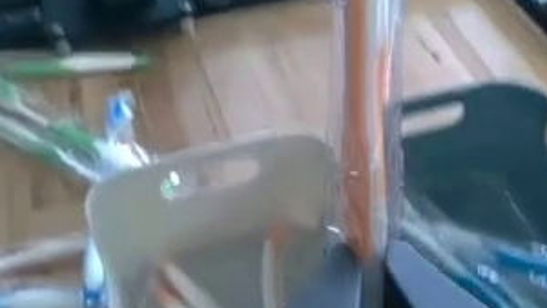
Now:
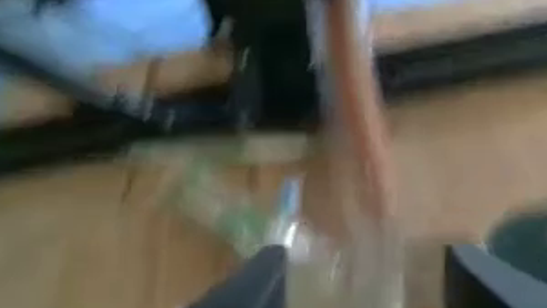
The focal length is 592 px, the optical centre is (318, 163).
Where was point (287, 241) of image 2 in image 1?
[120, 159]
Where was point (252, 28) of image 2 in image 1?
out of view
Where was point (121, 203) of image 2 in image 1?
out of view
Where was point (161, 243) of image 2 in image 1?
out of view
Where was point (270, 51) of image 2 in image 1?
out of view
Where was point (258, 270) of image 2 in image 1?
on the gripper
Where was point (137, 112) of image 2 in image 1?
out of view
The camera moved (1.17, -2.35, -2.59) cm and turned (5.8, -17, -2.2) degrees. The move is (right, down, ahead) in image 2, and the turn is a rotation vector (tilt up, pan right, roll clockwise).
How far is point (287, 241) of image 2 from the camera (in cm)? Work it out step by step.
Same point in image 1: (120, 159)
Lens distortion: small
With the camera's turn undone = (120, 159) rotated by (-5.8, 17, 2.2) degrees = (301, 214)
Shift in y = 214 - 241 = -27 px
Pixels from centre = 214 - 163 = 51 px
Depth = (focal length * move down - pixels from centre * move ahead) / shift = (592 * (-2.35) - 51 * (-2.59)) / (-27) = (-1391.2 - (-132.09)) / (-27) = -1259.11 / (-27) = 46.6 cm
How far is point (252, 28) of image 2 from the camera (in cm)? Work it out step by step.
Same point in image 1: out of view, so can't triangulate
Depth: about 52.0 cm
